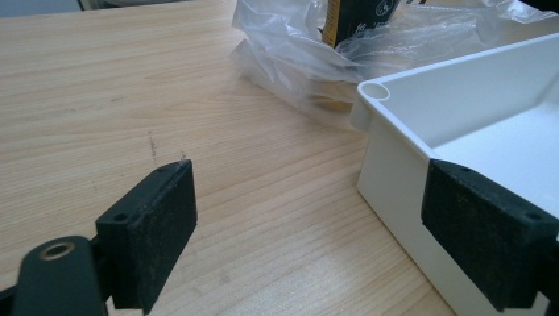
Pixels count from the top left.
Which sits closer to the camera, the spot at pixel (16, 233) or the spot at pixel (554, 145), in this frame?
The spot at pixel (16, 233)
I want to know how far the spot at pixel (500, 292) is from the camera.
6.8cm
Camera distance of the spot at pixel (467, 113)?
24.5cm
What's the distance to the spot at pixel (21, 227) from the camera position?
17.4cm
